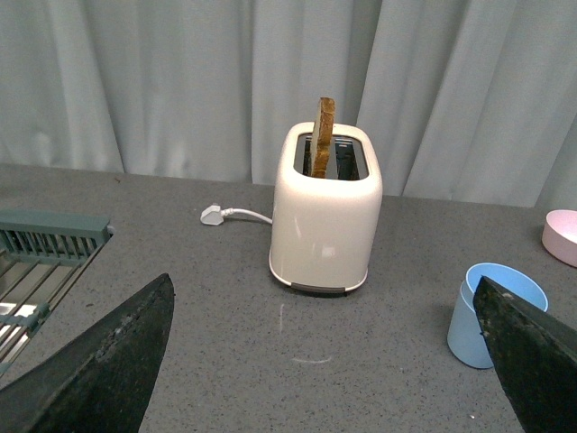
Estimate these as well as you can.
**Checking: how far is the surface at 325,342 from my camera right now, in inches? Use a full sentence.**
Seen from the camera, the surface at 325,342 lies at a depth of 16.5 in.

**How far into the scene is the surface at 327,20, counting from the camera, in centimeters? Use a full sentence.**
From where the picture was taken, the surface at 327,20 is about 55.3 cm away.

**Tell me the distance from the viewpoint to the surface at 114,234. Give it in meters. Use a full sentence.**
The surface at 114,234 appears at a camera distance of 0.579 m.

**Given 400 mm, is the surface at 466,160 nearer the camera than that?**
No.

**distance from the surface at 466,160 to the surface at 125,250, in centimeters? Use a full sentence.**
Measured point to point, the surface at 466,160 and the surface at 125,250 are 61.3 cm apart.

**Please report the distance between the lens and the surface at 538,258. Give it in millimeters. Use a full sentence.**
The surface at 538,258 has a depth from the camera of 579 mm.

